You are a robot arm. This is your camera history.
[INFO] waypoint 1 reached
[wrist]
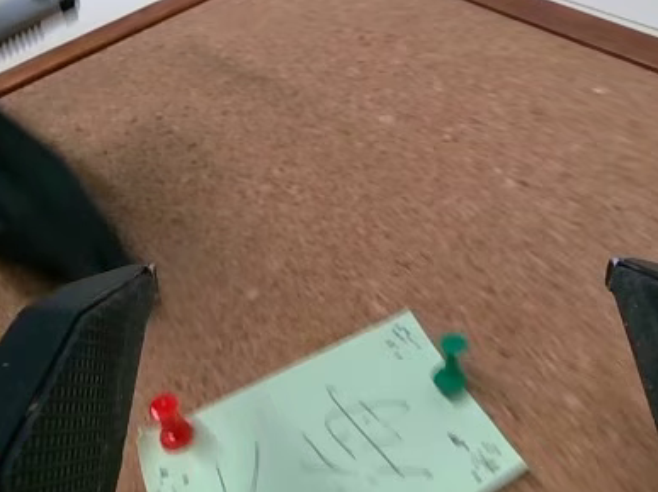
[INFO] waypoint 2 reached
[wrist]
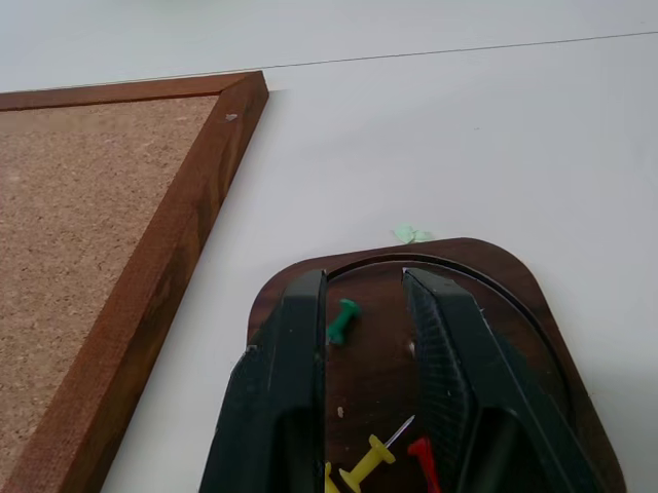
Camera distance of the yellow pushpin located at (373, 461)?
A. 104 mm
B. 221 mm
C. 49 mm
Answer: A
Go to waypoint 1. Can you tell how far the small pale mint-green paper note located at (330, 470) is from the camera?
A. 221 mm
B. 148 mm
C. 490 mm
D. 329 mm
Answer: B
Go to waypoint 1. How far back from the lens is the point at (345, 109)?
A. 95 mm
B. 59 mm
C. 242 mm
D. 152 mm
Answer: C
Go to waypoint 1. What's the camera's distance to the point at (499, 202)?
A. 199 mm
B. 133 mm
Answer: A
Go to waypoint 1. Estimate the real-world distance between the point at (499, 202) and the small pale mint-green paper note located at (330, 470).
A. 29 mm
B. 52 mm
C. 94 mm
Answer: C
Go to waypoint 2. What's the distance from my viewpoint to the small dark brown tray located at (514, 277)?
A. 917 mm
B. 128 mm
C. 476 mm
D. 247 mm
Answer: B
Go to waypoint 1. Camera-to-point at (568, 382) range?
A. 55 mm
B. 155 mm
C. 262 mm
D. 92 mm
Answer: B
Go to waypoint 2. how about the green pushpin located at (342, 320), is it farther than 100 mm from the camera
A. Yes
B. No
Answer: A
